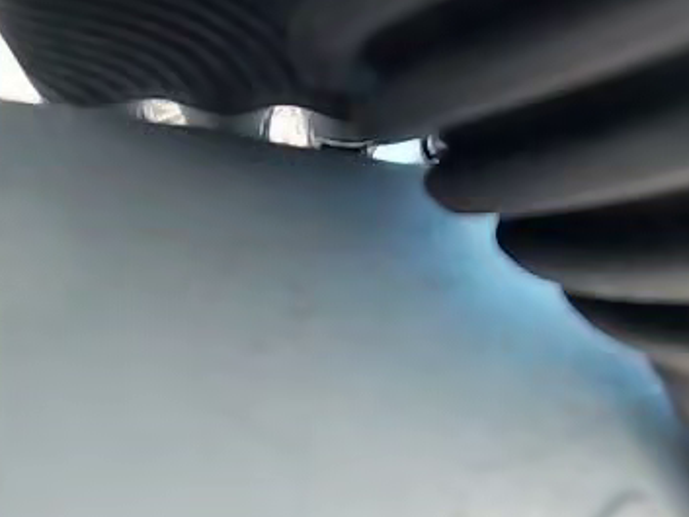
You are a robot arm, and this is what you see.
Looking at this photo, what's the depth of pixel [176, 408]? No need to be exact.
7 centimetres
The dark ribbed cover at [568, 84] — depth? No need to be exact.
6 centimetres
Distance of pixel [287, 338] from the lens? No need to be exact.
7 centimetres
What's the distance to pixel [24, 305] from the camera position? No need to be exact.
7 centimetres
